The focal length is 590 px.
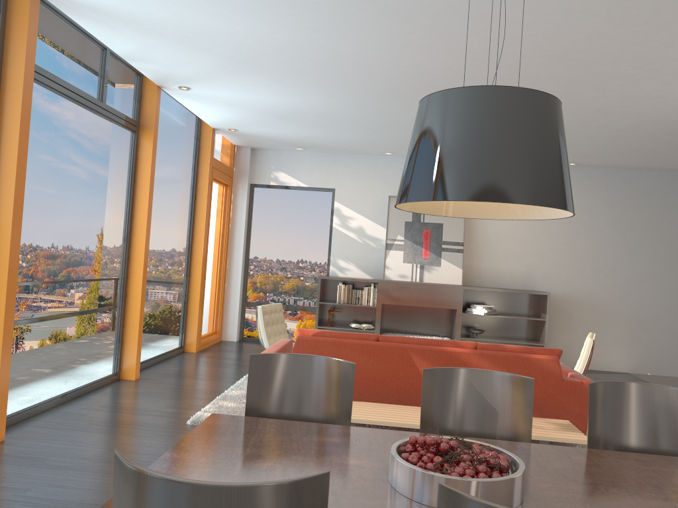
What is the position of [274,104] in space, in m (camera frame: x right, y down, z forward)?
(-0.74, -1.65, 6.70)

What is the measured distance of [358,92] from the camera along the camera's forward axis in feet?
19.7

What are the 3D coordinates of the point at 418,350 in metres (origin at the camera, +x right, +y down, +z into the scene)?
(0.61, 0.78, 4.51)

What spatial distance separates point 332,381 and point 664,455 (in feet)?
4.76

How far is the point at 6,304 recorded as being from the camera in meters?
4.02

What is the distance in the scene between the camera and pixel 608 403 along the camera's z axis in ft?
8.39

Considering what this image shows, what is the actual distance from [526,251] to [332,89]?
15.5ft

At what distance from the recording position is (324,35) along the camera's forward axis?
179 inches

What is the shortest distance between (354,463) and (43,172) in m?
3.81

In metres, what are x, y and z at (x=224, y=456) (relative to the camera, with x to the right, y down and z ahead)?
(-0.39, 0.71, 2.02)

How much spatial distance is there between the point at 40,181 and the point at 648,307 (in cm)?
848

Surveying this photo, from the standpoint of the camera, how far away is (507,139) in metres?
1.66

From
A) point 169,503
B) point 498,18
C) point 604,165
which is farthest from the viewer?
point 604,165

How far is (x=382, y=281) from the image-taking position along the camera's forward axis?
28.6 ft

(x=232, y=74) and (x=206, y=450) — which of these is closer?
(x=206, y=450)

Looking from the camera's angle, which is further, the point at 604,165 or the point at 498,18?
the point at 604,165

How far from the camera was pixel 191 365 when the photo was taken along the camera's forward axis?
23.7ft

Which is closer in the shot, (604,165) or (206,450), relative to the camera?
(206,450)

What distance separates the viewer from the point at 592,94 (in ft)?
18.2

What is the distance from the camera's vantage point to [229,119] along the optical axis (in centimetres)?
762

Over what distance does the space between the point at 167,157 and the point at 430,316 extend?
430cm

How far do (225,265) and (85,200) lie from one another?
4110 millimetres

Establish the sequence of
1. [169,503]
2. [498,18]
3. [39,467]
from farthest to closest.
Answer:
[498,18] > [39,467] > [169,503]
